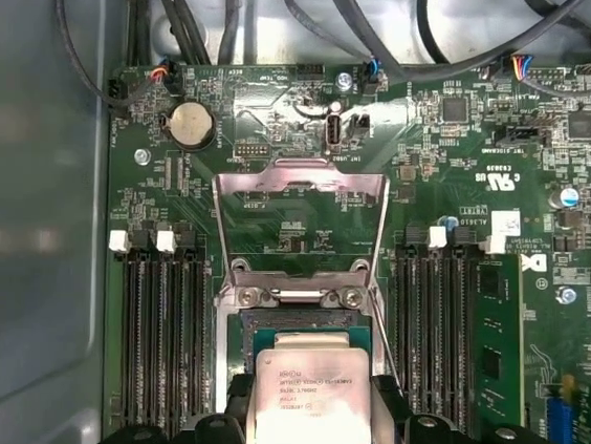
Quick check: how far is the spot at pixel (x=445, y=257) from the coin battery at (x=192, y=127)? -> 12.8 centimeters
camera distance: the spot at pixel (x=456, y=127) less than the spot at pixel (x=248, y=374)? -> No
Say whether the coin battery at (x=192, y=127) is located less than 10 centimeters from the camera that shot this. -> No
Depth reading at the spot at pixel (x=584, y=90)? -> 18.3 centimeters
